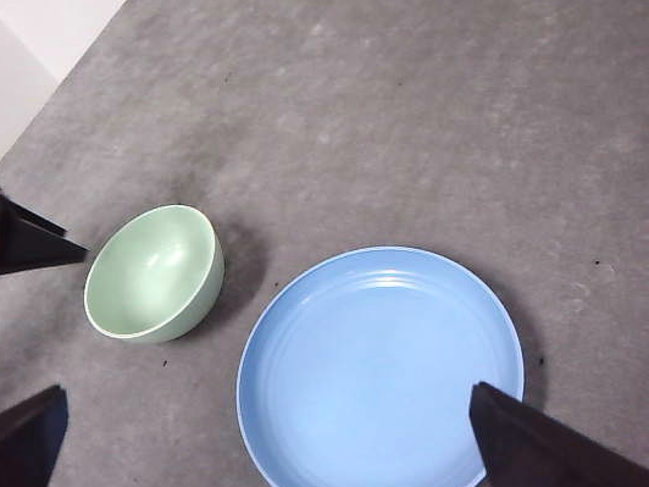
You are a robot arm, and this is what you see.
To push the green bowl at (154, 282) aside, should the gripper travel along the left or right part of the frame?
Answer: Left
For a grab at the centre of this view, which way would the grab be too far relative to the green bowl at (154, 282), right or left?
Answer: Right
